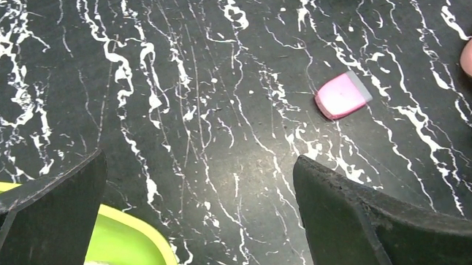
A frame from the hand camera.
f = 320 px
Would you say the claw sits to the left of the small pink block at (x=343, y=97)?
=> Yes
Is the gripper's fingertip position short of the small pink block at (x=343, y=97) after moving 20 centimeters forward?
=> No
